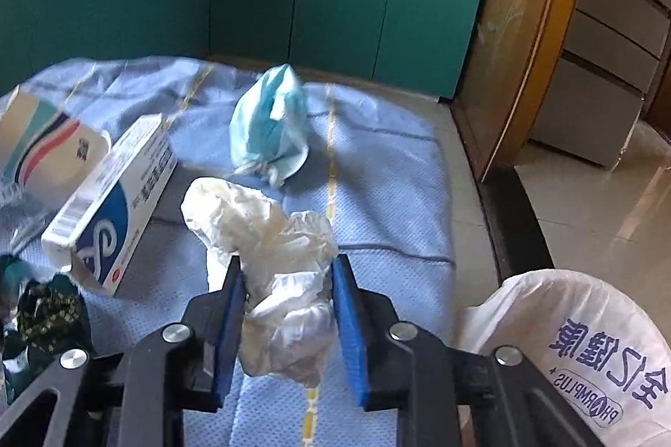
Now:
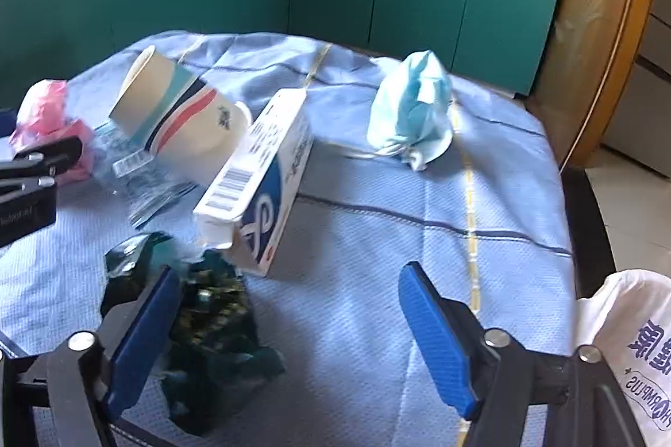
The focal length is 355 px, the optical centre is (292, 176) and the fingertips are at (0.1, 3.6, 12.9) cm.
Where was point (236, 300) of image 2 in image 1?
[64, 310]
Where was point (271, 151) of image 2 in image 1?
[113, 179]
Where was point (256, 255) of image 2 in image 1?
[98, 276]
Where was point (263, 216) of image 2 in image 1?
[103, 240]
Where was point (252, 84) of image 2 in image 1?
[129, 111]
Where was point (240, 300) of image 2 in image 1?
[69, 310]
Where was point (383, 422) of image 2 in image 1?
[216, 436]
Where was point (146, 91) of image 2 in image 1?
[10, 130]
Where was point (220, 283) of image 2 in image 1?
[54, 296]
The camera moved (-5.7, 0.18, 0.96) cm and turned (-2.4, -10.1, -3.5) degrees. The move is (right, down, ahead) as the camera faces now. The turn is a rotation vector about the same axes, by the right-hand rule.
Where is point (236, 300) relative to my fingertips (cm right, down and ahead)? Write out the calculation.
Same point in image 1: (64, 310)
Lens distortion: too large to triangulate
Estimated depth ≈ 13.1 cm
Right of the camera ≈ -2.2 cm
Down from the camera ≈ 4.8 cm
Offset = (right, down, depth) - fingertips = (-2.2, 4.8, 13.1) - (0.1, 3.6, 12.9) = (-2.3, 1.2, 0.2) cm
If I closed now, would that point be between the fingertips? maybe
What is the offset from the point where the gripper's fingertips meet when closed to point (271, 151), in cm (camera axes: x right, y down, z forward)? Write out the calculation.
Same point in image 1: (113, 179)
Lens distortion: too large to triangulate
Estimated depth ≈ 19.5 cm
Right of the camera = (x - centre x) · depth / focal length = (271 - 292) · 19.5 / 355 = -1.2 cm
Down from the camera = (y - centre y) · depth / focal length = (151 - 176) · 19.5 / 355 = -1.4 cm
Offset = (right, down, depth) - fingertips = (-1.2, -1.4, 19.5) - (0.1, 3.6, 12.9) = (-1.3, -5.0, 6.6) cm
If I closed now, would that point be between the fingertips? no
